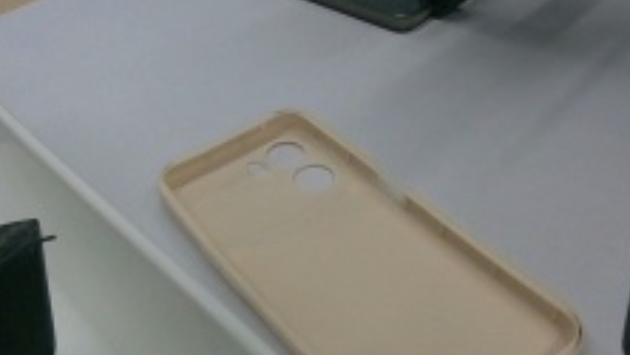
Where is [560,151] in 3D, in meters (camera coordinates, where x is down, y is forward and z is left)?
(-0.012, 0.290, -0.113)

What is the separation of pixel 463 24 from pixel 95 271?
0.290 metres

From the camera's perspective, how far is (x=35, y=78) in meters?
0.350

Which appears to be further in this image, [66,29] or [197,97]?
[66,29]

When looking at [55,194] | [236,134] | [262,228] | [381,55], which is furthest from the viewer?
[381,55]

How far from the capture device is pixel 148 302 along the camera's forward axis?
140 mm

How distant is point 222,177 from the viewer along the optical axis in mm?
278

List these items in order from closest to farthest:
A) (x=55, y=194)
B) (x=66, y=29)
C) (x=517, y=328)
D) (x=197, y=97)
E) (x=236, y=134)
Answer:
(x=55, y=194)
(x=517, y=328)
(x=236, y=134)
(x=197, y=97)
(x=66, y=29)

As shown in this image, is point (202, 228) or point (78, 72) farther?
point (78, 72)

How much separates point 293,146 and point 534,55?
0.156 metres

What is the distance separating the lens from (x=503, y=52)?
0.357m

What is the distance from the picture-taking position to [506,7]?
1.303 ft

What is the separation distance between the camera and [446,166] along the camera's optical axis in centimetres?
28.3

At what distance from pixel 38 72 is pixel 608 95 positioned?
314mm

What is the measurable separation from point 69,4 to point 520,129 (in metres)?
0.308

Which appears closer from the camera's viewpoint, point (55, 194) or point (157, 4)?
point (55, 194)

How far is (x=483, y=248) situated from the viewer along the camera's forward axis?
234 mm

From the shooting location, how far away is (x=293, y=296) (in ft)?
0.746

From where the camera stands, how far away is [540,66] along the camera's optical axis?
1.129 feet

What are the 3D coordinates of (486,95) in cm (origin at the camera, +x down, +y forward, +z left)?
(-4.2, 32.5, -8.9)

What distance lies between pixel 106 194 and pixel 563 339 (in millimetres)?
195

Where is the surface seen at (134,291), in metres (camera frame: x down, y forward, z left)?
(0.027, 0.145, 0.043)

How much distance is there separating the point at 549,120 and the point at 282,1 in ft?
0.636
